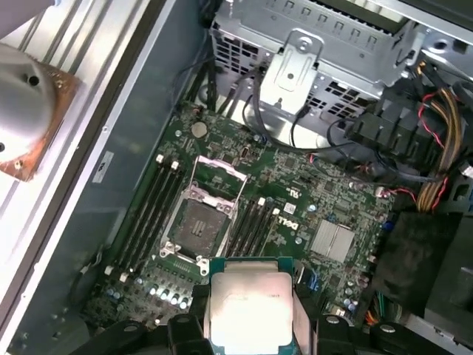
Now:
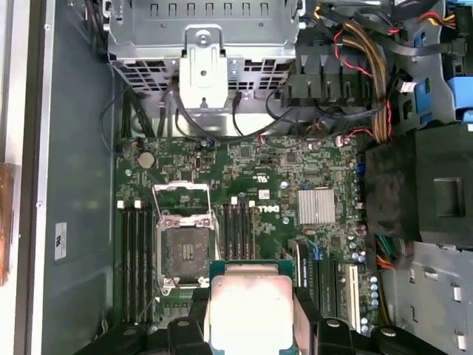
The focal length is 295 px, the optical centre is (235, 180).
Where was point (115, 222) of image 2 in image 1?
[147, 172]
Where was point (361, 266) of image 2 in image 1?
[348, 313]
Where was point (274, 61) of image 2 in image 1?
[358, 93]
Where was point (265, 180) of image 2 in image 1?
[297, 196]
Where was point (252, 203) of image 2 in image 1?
[276, 211]
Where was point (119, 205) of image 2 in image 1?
[158, 159]
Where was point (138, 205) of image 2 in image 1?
[174, 167]
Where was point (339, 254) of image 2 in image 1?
[333, 294]
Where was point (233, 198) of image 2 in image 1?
[261, 199]
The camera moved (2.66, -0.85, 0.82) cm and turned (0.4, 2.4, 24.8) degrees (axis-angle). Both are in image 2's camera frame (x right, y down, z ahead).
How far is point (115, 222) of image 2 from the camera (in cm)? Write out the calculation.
Match in image 1: (147, 172)
Lens distortion: small
Corrected for the turn = (147, 172) rotated by (-0.4, -2.4, -24.8) degrees = (139, 215)
Disparity in x = 139 − 115 = 24 px
Pixels from centre = 139 − 235 = -96 px
Depth = (focal length × move right − pixels from centre × move ahead) / disparity = (295 × 2.66 − (-96) × 0.82) / 24 = (784.7 − (-78.72)) / 24 = 863.42 / 24 = 36.0 cm
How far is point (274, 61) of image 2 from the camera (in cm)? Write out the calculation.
Match in image 1: (358, 93)
Lens distortion: small
Corrected for the turn = (358, 93) rotated by (-0.4, -2.4, -24.8) degrees = (298, 56)
Disparity in x = 298 − 274 = 24 px
Pixels from centre = 298 − 235 = 63 px
Depth = (focal length × move right − pixels from centre × move ahead) / disparity = (295 × 2.66 − 63 × 0.82) / 24 = (784.7 − 51.66) / 24 = 733.04 / 24 = 30.5 cm
